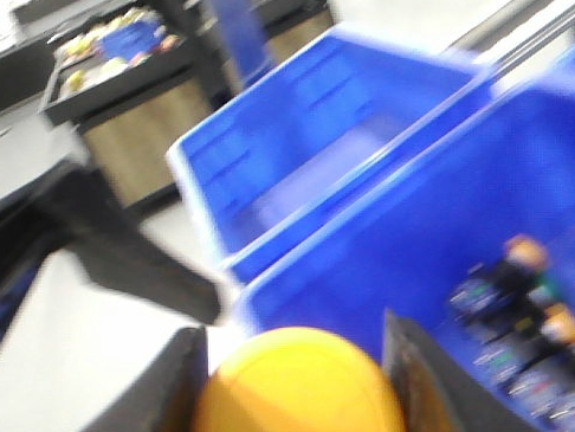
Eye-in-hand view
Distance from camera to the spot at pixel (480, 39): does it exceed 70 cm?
yes
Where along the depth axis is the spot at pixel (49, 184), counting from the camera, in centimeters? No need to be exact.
22
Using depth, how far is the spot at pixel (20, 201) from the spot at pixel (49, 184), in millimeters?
12
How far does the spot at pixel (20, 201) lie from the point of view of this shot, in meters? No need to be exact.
0.21
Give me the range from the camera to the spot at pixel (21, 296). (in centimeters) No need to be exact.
21
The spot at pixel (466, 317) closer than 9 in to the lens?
no
